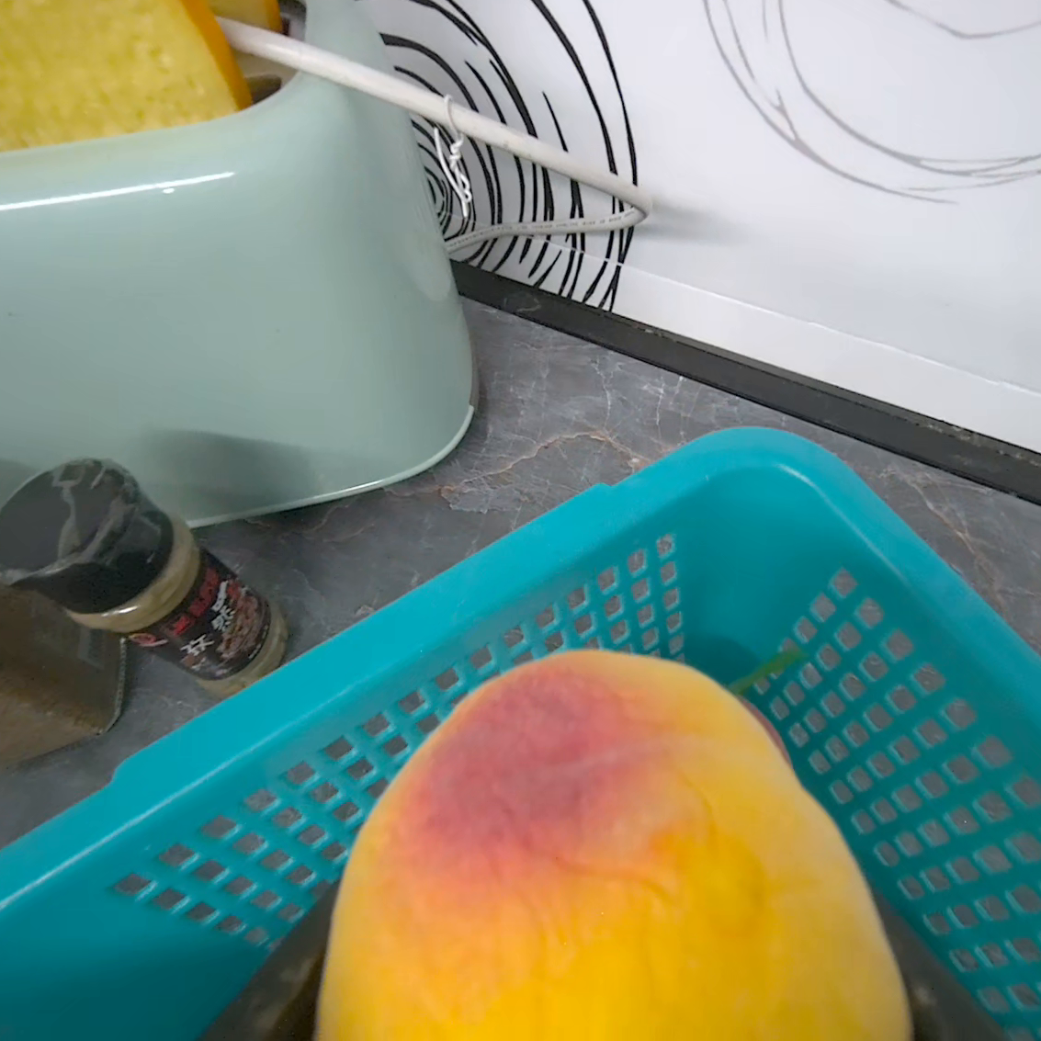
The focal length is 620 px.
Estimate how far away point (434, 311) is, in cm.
25.8
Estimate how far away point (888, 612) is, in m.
0.171
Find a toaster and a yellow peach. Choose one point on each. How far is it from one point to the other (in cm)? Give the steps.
Toaster: at (118, 321), depth ≈ 20.0 cm
Yellow peach: at (615, 846), depth ≈ 6.3 cm
Gap across the image ≈ 17.9 cm
Depth gap = 20.0 - 6.3 = 13.7 cm
Total distance = sqrt(gap across the image^2 + depth gap^2) = sqrt(17.9^2 + 13.7^2) = 22.5 cm
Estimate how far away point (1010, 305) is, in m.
0.302
